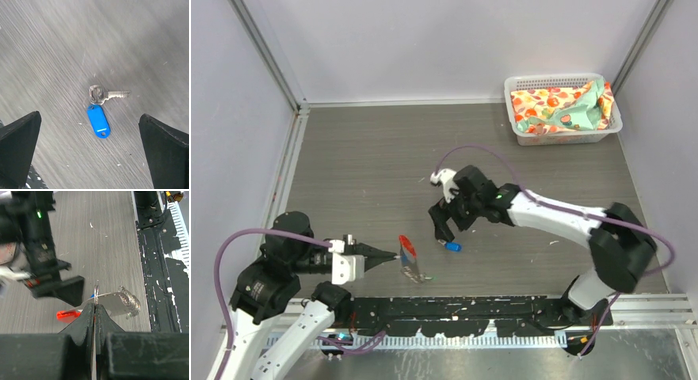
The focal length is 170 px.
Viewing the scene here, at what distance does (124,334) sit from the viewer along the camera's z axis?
0.115ft

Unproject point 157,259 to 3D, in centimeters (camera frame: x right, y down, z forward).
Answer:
(16.6, -6.9, 44.7)

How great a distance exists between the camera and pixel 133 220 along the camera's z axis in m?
0.535

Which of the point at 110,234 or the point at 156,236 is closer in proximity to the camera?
the point at 156,236

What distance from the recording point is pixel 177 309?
0.374m

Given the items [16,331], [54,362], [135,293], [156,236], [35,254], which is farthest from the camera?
[16,331]

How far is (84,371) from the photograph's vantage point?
0.207 ft

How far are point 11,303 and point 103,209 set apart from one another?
46.7 cm

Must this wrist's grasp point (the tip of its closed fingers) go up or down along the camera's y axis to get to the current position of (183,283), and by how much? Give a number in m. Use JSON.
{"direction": "up", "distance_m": 0.024}

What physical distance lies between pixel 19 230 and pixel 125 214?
1.270 feet

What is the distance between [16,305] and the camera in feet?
1.918

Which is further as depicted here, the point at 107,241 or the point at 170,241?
the point at 107,241

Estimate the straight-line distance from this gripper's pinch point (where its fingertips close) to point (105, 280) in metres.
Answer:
0.338

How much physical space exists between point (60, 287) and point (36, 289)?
0.043m

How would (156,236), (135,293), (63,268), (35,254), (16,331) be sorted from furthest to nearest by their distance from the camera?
1. (16,331)
2. (156,236)
3. (135,293)
4. (63,268)
5. (35,254)

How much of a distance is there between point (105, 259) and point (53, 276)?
0.230 meters

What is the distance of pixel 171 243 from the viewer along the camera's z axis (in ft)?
1.462

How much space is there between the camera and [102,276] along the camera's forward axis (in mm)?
494

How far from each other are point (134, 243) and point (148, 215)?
96mm

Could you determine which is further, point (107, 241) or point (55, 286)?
point (107, 241)

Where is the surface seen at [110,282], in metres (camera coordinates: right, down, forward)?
(0.046, -0.007, 0.474)

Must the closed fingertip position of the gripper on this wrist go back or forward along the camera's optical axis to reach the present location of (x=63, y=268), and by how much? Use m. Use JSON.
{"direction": "forward", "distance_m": 0.181}

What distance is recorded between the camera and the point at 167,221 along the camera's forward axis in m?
0.478

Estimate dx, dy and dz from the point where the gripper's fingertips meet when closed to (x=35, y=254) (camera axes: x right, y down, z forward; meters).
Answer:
(-0.104, -0.074, 0.151)

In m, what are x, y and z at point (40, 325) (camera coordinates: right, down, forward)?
(-0.161, 0.119, 0.510)

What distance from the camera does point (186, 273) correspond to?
0.398 meters

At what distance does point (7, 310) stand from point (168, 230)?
1.894 ft
